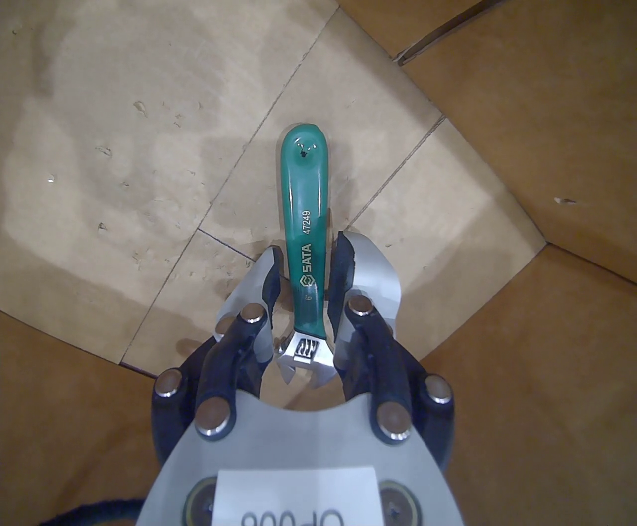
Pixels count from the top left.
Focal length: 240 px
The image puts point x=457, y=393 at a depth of 129 mm.
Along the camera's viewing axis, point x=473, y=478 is 99 mm out.
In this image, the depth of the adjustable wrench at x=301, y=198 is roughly 110 mm.
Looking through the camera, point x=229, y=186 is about 111 mm away.
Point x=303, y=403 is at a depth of 175 mm.
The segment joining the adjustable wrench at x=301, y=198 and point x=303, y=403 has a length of 151 mm.
